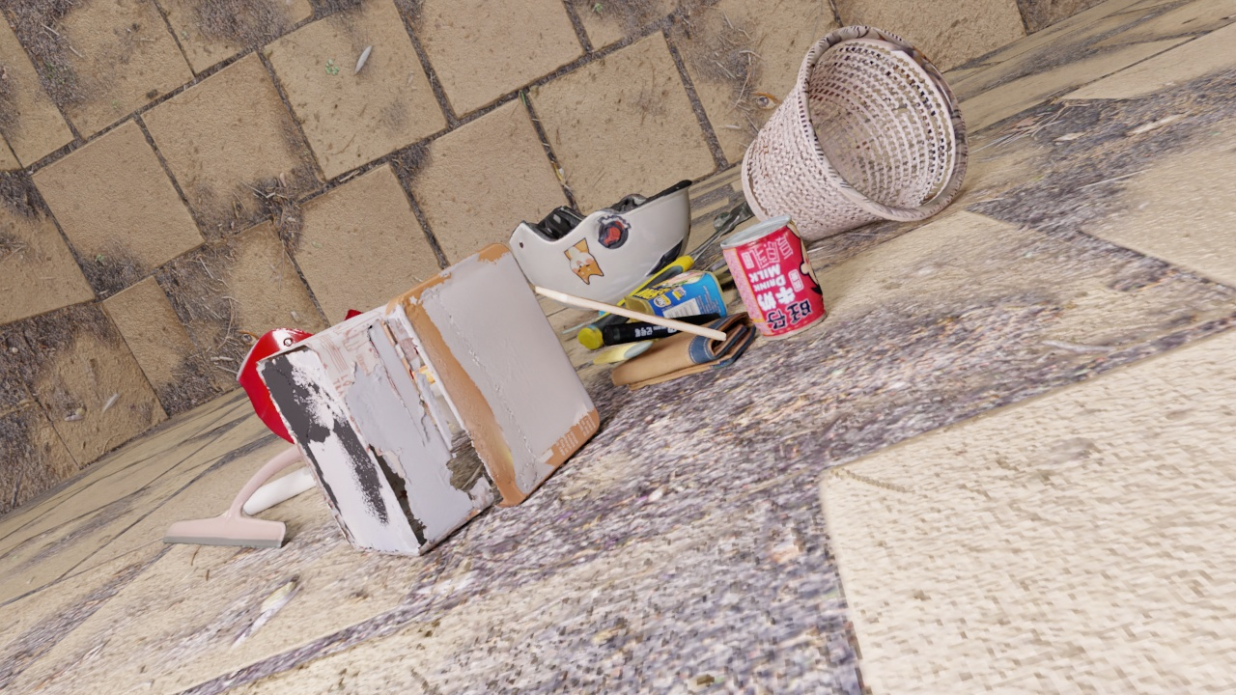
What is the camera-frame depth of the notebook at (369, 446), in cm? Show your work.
Edges: (332, 413), (396, 465)
True size across the line of sight ~ 11.1 cm
Apparent size = sqrt((396 - 332)**2 + (465 - 413)**2) = 82 px
Focal length ~ 890 px
Depth = focal length * true size / apparent size = 890 * 11.1 / 82 = 120.5 cm
